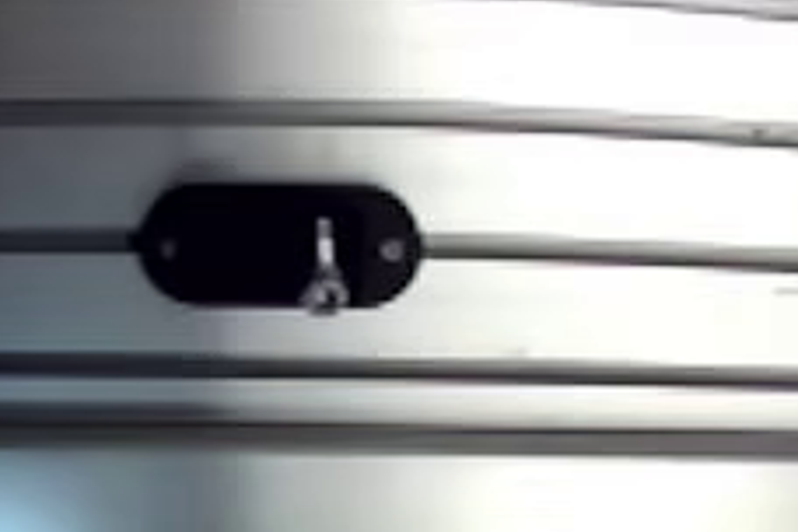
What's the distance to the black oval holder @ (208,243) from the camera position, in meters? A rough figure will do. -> 0.49
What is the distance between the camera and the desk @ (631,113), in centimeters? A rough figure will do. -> 49
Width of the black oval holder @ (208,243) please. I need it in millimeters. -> 45
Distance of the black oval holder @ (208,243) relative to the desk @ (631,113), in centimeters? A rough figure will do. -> 17
